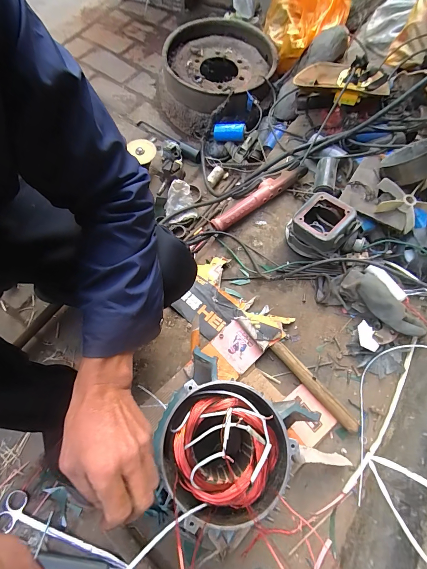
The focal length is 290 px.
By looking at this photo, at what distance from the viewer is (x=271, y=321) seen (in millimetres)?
623

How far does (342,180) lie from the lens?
2.573 feet

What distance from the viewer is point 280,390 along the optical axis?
1.972ft

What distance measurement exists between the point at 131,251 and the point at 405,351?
0.606 m

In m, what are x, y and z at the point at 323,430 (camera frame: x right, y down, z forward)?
(0.207, 0.279, 0.558)

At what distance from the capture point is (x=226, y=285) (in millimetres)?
685

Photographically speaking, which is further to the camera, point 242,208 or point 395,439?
point 242,208

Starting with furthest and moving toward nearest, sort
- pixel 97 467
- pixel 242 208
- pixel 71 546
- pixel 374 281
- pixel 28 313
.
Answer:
pixel 28 313
pixel 242 208
pixel 374 281
pixel 71 546
pixel 97 467

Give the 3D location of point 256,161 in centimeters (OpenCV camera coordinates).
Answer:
(14.1, -40.9, 97.7)

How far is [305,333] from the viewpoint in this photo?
64.3 cm

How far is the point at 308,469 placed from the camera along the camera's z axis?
54.4 centimetres

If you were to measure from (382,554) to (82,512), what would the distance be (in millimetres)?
477

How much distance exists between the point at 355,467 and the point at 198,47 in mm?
1475

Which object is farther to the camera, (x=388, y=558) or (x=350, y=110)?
(x=350, y=110)

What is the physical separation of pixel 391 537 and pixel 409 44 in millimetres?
1178

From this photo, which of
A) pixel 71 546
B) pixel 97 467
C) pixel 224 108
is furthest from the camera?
pixel 224 108

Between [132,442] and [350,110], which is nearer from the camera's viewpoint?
[132,442]

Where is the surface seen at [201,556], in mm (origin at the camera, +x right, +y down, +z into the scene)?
(-21, 455, 480)

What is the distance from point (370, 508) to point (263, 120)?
3.474 feet

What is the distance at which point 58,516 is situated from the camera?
49.0cm

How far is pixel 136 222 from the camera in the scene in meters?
0.335

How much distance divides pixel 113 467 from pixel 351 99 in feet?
3.187

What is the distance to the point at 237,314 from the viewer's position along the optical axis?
0.636 metres
